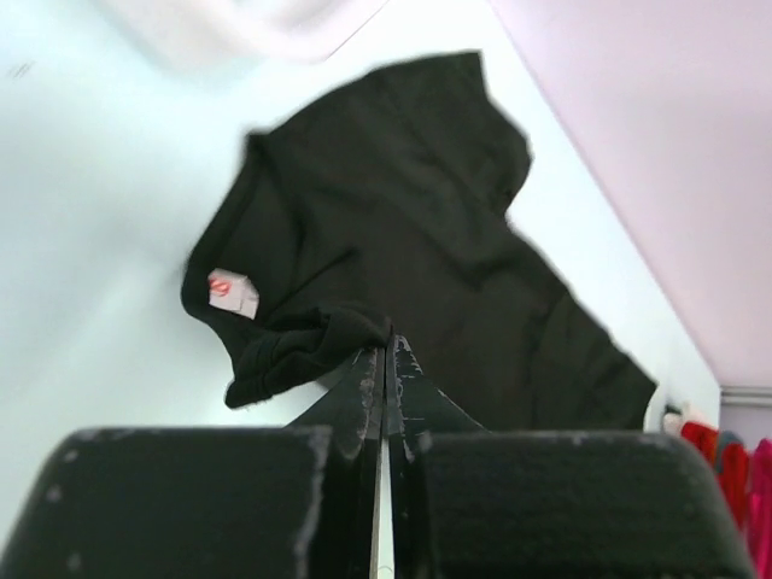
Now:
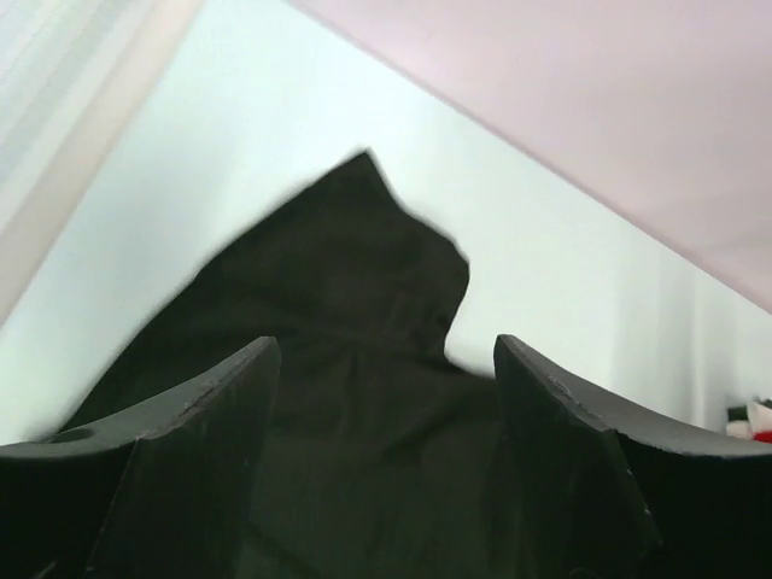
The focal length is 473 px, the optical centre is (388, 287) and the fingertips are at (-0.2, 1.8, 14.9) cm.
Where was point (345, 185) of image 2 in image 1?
[462, 67]
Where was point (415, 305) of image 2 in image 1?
[494, 174]
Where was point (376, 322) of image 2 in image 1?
[470, 173]
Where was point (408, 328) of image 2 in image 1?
[487, 188]
